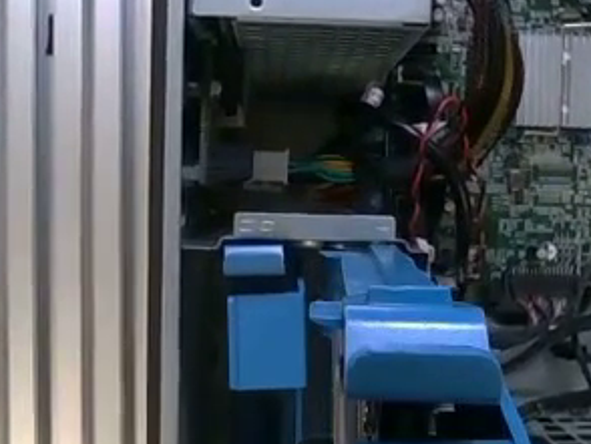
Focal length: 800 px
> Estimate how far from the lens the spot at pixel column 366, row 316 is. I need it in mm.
Somewhere near 108 millimetres.
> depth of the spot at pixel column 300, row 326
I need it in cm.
Roughly 21.7 centimetres from the viewpoint.
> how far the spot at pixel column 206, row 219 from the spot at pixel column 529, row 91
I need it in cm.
I'd say 18.4 centimetres.
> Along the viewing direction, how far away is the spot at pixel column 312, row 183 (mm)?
It's about 289 millimetres away.
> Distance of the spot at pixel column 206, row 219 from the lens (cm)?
Roughly 22.9 centimetres.
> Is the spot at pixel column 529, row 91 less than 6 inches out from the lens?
no
